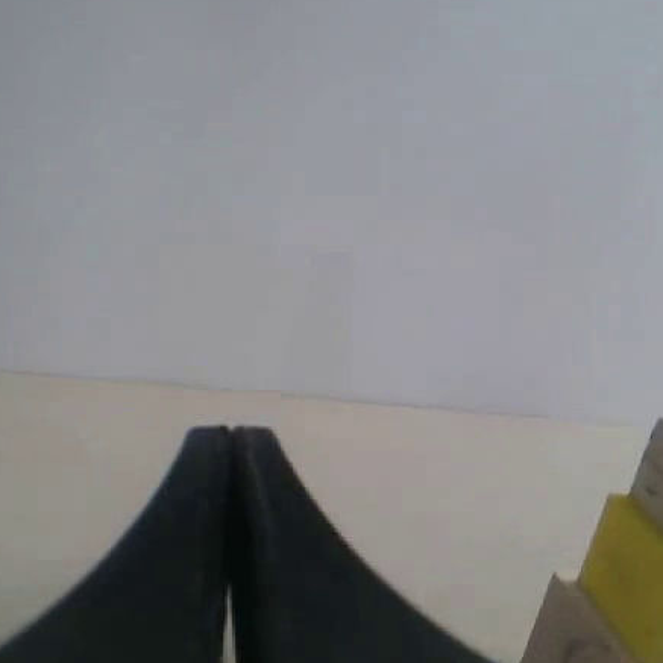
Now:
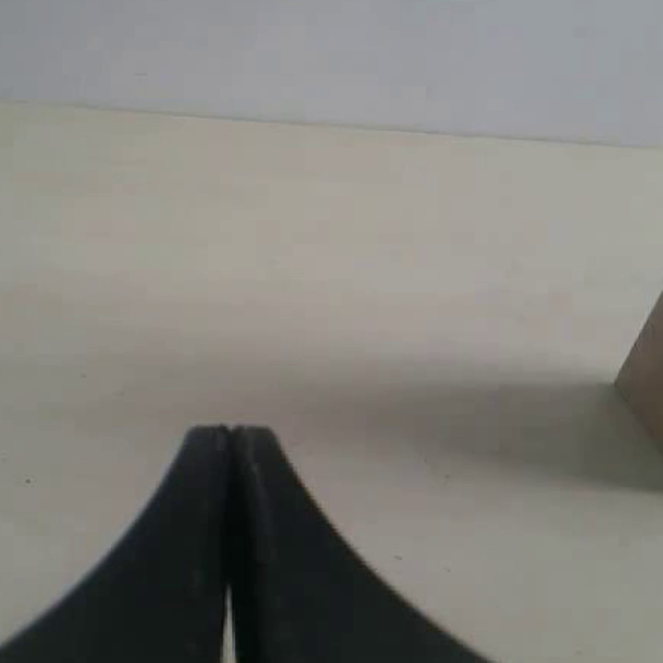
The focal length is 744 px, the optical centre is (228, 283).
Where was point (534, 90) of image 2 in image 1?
[436, 362]
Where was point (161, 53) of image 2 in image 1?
[103, 327]
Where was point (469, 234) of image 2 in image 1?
[383, 509]
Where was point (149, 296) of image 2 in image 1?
hidden
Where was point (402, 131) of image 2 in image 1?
[322, 395]
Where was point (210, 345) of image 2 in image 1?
hidden
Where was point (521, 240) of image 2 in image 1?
[429, 515]
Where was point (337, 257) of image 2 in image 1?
hidden
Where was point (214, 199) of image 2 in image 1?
[146, 473]
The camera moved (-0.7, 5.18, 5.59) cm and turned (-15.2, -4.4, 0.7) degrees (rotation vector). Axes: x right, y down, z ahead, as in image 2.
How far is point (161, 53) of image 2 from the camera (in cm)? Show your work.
Match in image 1: (103, 327)
Lens distortion: small
Corrected for the turn = (103, 327) rotated by (15.2, 4.4, -0.7) degrees = (159, 129)
Parallax in y = 129 - 53 = 76 px
Pixels from centre = 129 - 283 = -154 px
Depth = (focal length * move down - pixels from centre * move ahead) / parallax = (744 * 5.18 - (-154) * 5.59) / 76 = (3853.92 - (-860.86)) / 76 = 4714.78 / 76 = 62.0 cm
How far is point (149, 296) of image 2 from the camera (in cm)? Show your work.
Match in image 1: hidden, so can't triangulate
Estimated depth ≈ 44.0 cm
